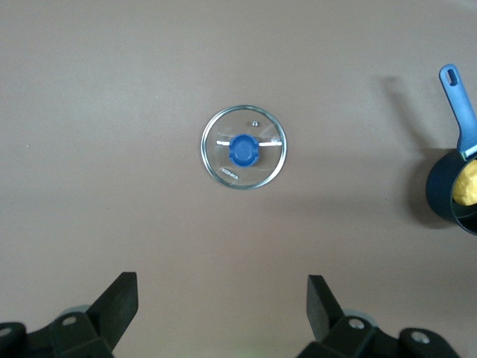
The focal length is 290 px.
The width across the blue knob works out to 5.2 centimetres.
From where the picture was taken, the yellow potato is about 57.0 centimetres away.
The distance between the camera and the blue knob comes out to 53.5 centimetres.
